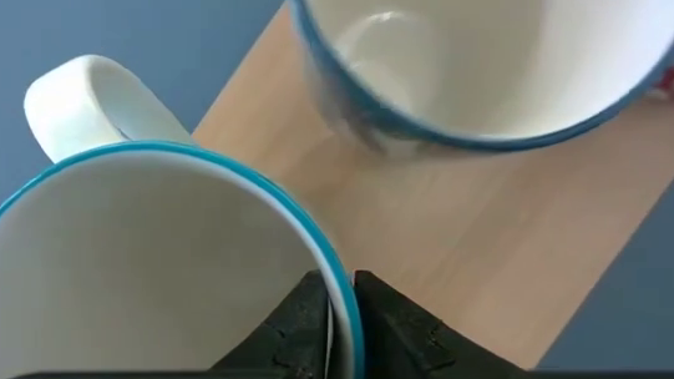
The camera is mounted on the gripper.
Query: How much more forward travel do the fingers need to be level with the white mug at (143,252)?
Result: 20mm
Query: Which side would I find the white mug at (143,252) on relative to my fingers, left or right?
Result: left
